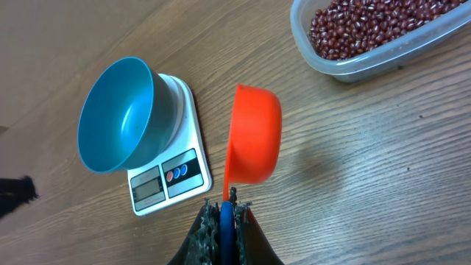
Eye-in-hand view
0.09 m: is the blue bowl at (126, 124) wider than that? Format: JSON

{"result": true}

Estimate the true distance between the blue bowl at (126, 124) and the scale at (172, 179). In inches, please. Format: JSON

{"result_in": 5.2}

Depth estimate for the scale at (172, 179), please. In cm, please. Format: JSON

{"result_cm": 35.4}

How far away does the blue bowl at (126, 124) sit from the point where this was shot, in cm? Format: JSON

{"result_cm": 40.4}

